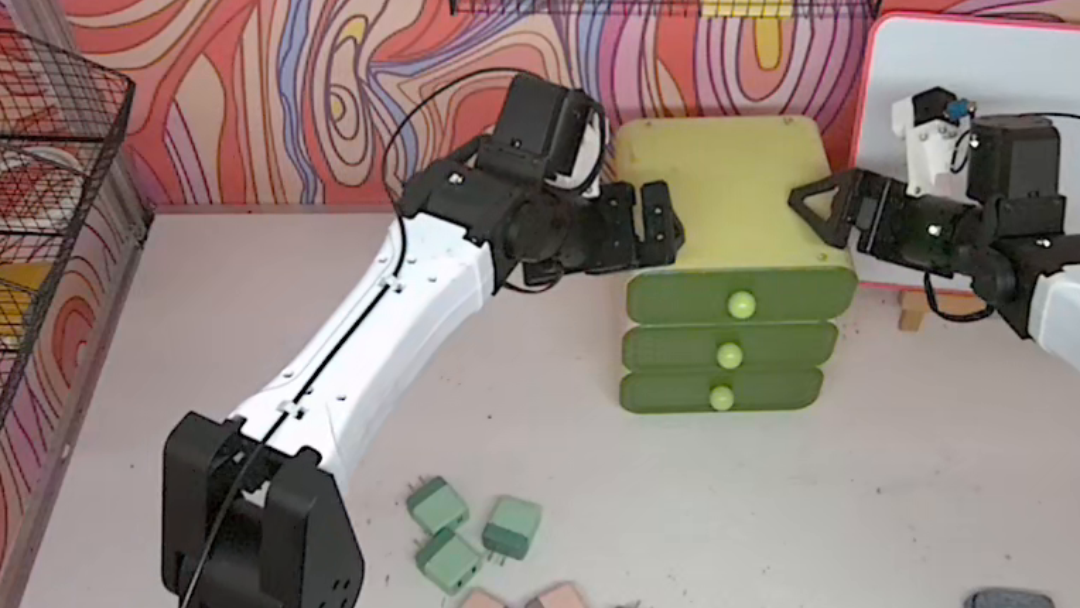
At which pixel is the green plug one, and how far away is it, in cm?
(436, 504), 96.1 cm
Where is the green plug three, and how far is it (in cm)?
(445, 557), 92.3 cm
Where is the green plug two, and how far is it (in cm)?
(512, 521), 95.5 cm
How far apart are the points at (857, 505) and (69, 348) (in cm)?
84.3
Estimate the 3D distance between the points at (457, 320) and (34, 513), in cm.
65.0
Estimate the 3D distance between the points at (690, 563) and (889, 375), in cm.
31.2
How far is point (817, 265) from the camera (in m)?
0.872
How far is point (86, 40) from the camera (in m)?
1.071
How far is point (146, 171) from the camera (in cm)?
121.1
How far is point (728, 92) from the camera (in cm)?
115.1
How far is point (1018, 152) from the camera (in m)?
0.732
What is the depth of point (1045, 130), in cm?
73.3
